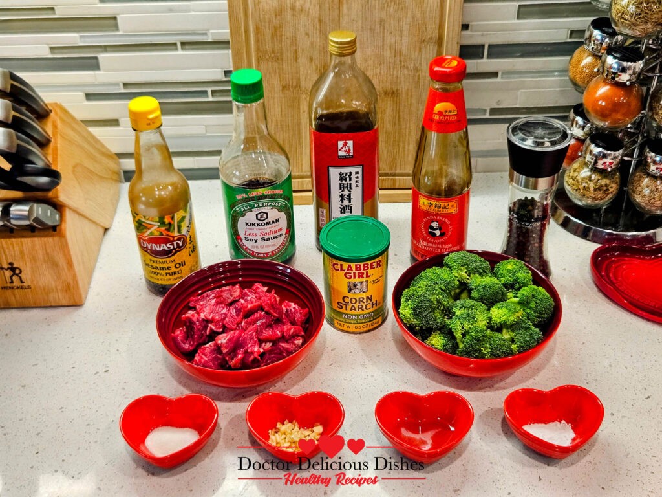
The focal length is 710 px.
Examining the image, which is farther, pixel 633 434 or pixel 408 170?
pixel 408 170

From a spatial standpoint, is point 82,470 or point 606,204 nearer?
point 82,470

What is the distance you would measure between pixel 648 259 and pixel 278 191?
0.61 metres

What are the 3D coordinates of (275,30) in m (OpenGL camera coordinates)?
(-0.09, 0.36, -1.17)

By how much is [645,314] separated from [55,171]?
2.98 ft

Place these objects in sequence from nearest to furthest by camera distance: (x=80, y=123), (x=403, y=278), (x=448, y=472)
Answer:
(x=448, y=472) < (x=403, y=278) < (x=80, y=123)

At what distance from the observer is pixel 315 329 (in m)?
1.00

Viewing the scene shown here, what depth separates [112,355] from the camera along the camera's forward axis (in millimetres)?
1032

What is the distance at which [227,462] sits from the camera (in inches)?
34.4

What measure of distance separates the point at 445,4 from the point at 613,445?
2.34 feet

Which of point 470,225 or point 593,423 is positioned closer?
point 593,423

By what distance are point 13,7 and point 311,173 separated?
58cm

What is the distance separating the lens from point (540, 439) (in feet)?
2.77

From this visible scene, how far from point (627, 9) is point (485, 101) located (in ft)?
1.10

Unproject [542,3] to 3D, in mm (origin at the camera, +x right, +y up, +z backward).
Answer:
(367, 425, -1228)

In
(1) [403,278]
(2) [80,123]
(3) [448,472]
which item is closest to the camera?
(3) [448,472]

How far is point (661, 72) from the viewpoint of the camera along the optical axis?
1.12 meters

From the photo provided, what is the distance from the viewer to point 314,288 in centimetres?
104

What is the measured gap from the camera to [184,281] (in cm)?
105

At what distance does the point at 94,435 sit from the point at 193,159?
64 centimetres

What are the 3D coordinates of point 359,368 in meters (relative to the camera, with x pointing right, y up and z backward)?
(0.04, -0.17, -1.00)

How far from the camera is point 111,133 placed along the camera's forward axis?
1354 millimetres

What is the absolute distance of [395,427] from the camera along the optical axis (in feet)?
2.93
